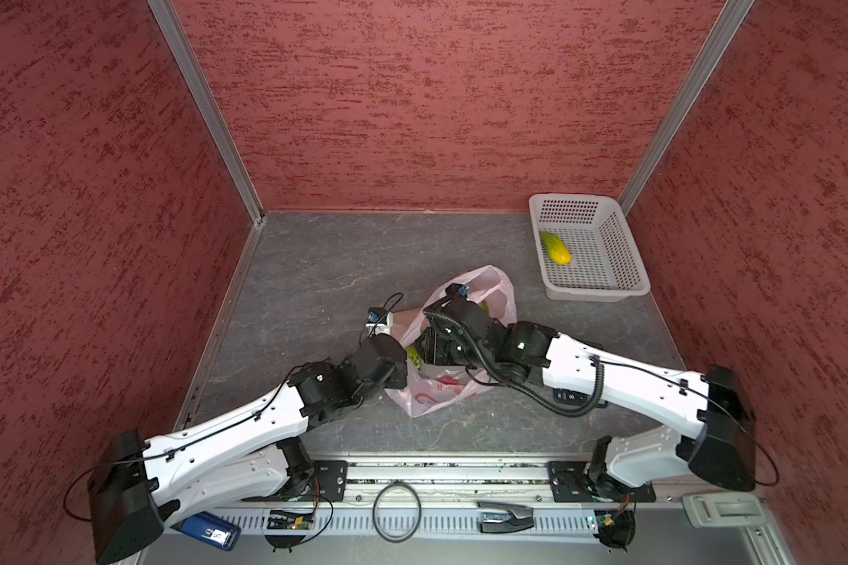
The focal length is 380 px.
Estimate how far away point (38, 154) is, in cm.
55.5
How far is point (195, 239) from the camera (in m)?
0.937
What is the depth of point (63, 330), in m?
0.592
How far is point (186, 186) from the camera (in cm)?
90.0
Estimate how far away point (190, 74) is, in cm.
89.9
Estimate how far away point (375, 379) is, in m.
0.589
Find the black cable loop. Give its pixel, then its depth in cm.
(386, 486), 73.6 cm
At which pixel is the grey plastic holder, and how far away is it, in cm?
(704, 509), 69.7 cm
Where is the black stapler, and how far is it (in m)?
(495, 517), 0.697 m
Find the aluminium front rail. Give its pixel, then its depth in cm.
(415, 494), 73.1 cm
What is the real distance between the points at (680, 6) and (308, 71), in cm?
83.9
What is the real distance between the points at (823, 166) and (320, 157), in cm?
108.9
